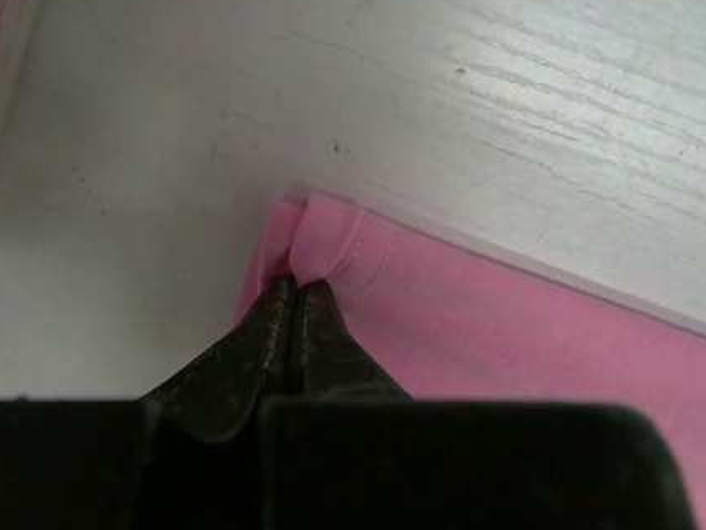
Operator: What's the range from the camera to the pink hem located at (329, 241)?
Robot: about 15.0 centimetres
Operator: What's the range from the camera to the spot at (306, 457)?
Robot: about 3.3 centimetres
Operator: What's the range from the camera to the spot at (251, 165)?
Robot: about 14.7 centimetres
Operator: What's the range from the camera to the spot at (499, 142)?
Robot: about 14.3 centimetres
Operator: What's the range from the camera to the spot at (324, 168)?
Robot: about 14.6 centimetres
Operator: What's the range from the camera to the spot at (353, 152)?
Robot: about 14.5 centimetres
